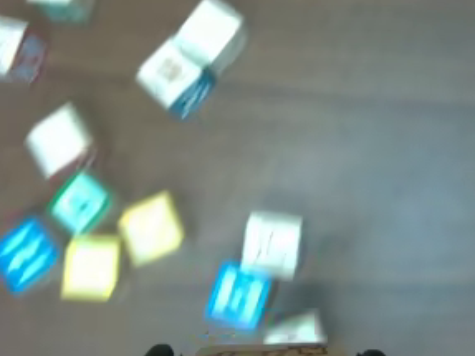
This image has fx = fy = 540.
Input: Give me the width of the whitish cube @ <212, 33>, please. Measure in m.
Output: 0.036
Input: The whitish cube @ <212, 33> — depth (m)?
Output: 0.323
